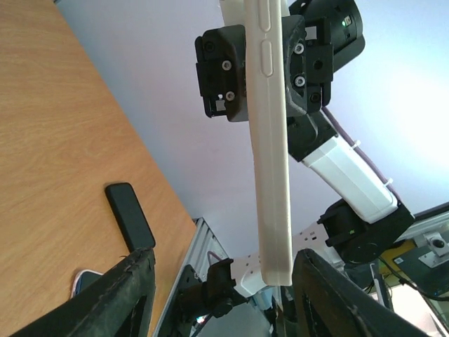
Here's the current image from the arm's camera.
Prompt: Using a camera-centered coordinate system with x right, y down, z forward, where is the bare phone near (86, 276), in cm?
Response: (-20.1, 16.4, 40.4)

